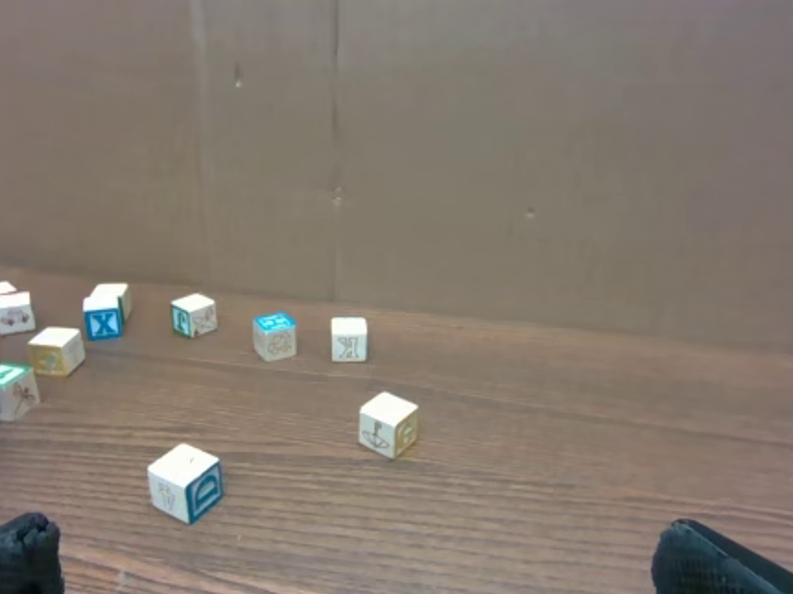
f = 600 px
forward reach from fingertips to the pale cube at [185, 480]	8 in
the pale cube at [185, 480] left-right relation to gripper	left
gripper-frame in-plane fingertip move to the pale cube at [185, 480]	4 in left and 6 in down
